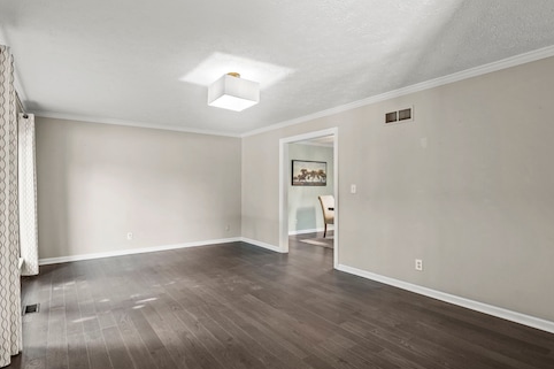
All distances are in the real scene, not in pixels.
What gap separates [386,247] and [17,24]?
4.27 meters

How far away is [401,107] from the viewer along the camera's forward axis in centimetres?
366

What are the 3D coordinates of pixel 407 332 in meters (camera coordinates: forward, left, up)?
(2.52, -1.10, -1.27)

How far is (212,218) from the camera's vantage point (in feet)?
19.6

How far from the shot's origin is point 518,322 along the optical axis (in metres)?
2.78

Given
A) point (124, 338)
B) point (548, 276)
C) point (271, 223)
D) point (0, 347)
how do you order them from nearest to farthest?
point (0, 347), point (124, 338), point (548, 276), point (271, 223)

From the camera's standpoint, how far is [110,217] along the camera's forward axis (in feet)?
15.5

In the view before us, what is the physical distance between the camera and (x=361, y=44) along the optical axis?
2465 mm

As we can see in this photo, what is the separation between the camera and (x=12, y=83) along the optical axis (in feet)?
6.38

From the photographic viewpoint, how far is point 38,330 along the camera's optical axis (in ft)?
7.47

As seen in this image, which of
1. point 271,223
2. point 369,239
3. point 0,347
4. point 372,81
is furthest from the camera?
point 271,223

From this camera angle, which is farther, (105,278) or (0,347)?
(105,278)

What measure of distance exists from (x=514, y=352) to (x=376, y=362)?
3.60 feet

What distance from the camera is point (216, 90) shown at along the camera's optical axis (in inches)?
116

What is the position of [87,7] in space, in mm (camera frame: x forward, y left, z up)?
(1802, 1265, 1179)

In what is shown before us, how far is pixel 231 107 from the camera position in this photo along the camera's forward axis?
315 centimetres

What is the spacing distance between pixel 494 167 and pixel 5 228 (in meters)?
4.17

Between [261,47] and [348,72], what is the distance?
3.56 ft

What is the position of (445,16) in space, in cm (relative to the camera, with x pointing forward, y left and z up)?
(211, -115, 116)

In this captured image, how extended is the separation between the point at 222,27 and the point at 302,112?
2.61 m

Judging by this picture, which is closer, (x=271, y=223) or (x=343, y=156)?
(x=343, y=156)

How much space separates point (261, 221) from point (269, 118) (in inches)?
82.3

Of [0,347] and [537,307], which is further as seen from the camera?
[537,307]
